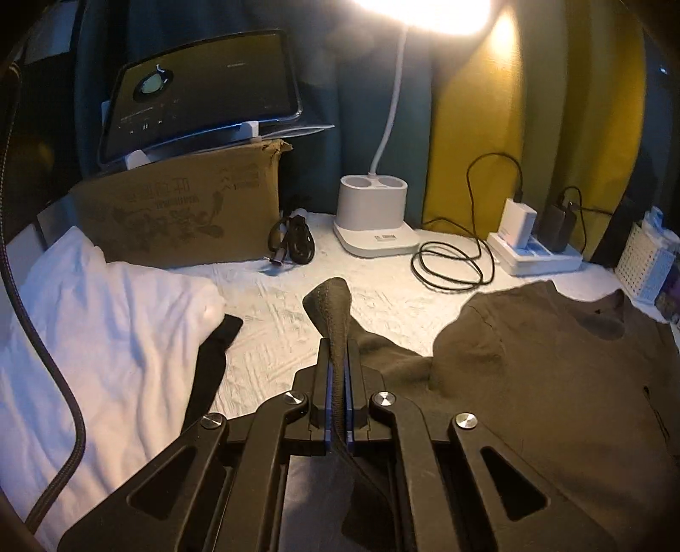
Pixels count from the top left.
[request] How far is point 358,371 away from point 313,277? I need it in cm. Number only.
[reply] 18.4
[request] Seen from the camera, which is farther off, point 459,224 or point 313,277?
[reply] point 459,224
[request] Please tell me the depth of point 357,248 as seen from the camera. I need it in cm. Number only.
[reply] 30.0
